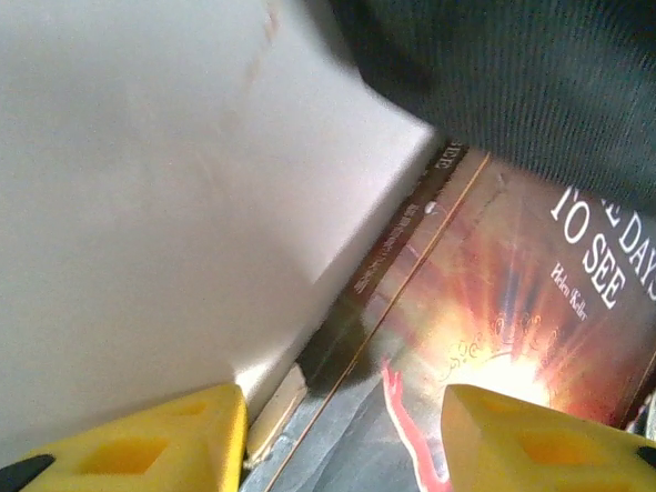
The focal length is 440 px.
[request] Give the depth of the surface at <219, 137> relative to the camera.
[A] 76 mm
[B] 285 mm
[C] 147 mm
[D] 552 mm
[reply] A
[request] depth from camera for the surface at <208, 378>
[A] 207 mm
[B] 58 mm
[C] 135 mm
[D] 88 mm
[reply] D
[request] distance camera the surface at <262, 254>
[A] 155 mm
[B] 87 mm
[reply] B
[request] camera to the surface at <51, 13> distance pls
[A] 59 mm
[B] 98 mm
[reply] A
